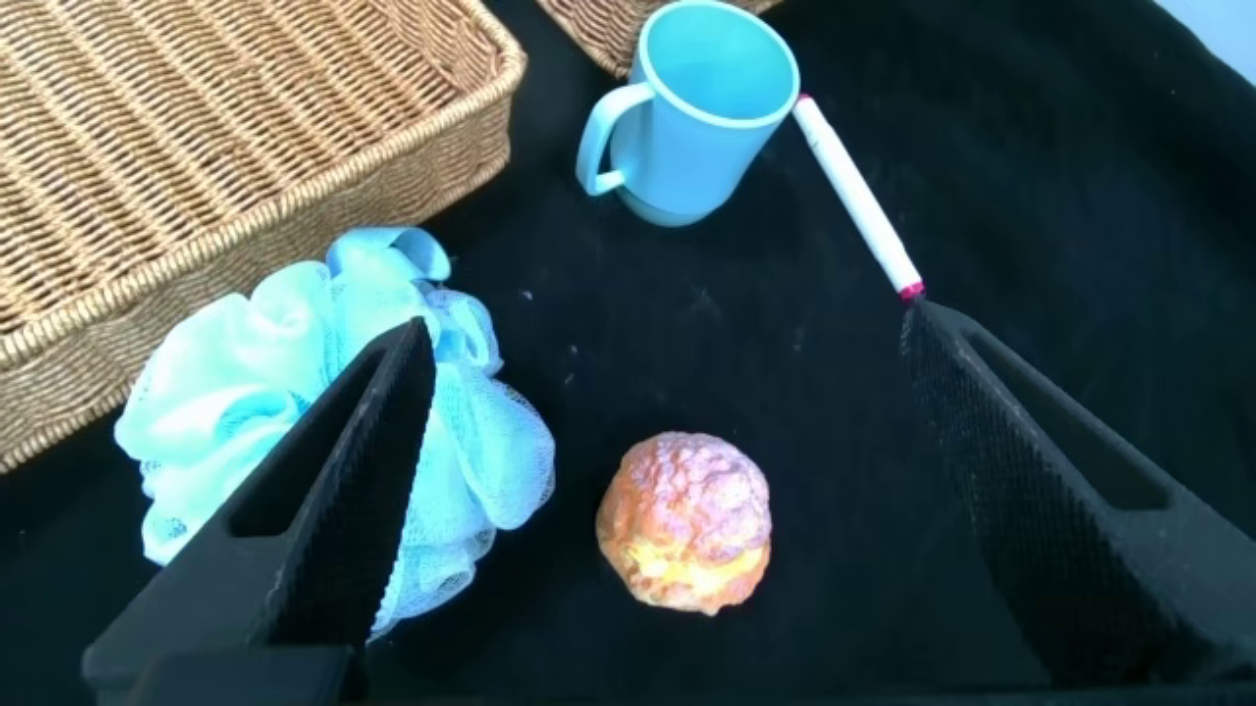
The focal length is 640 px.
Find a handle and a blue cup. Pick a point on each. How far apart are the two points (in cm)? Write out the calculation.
Handle: pixel (634, 95), depth ≈ 27.7 cm
Blue cup: pixel (687, 124), depth ≈ 28.2 cm
Gap in the image plane ≈ 2.6 cm
Depth gap = 28.2 - 27.7 = 0.5 cm
Distance = sqrt(gap in the image plane^2 + depth gap^2) = sqrt(2.6^2 + 0.5^2) = 2.6 cm
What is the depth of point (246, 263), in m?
0.256
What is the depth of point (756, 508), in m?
0.259
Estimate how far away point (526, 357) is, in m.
0.314
